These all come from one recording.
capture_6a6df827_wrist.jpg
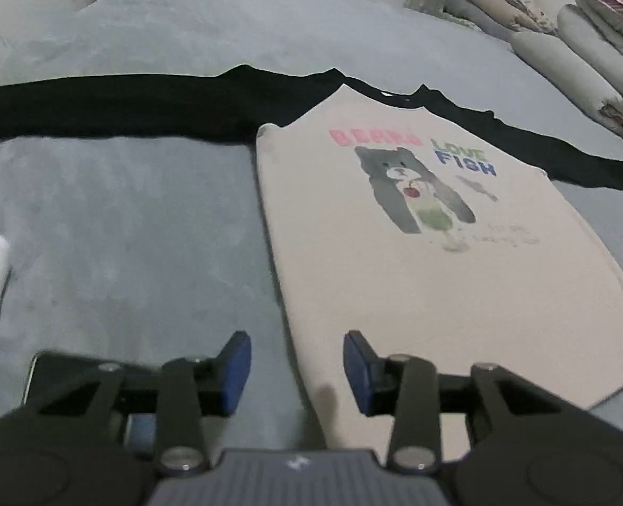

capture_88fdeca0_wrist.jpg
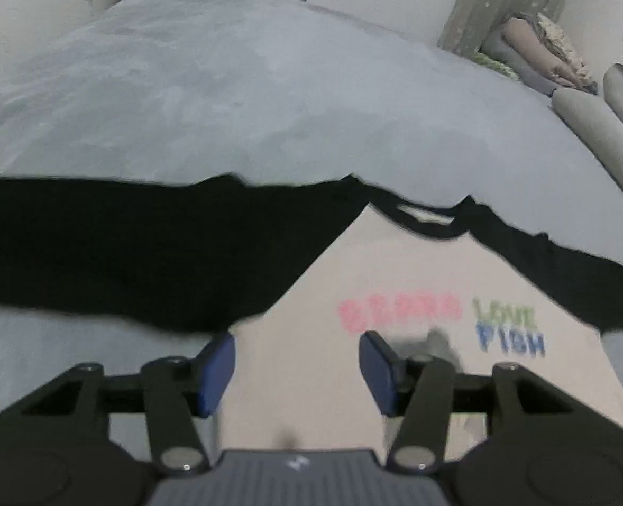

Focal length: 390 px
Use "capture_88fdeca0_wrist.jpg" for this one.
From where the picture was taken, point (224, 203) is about 29.6 cm away.
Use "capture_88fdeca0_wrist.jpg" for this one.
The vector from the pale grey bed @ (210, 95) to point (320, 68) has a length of 27.4 cm.
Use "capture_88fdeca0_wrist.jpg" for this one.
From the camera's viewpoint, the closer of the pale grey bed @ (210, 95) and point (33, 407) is point (33, 407).
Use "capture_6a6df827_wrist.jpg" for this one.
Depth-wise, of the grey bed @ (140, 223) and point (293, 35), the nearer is the grey bed @ (140, 223).
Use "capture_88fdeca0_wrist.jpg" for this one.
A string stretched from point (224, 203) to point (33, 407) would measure 24.2 cm.
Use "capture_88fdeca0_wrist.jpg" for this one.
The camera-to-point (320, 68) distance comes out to 64.1 cm.
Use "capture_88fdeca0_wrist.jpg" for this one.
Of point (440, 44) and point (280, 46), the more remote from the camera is point (440, 44).
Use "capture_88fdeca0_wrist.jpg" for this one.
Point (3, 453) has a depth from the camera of 4.6 cm.
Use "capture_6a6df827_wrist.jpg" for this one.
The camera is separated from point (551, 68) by 108.9 cm.
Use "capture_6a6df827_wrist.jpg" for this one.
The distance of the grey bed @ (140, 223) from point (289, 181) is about 12.1 cm.
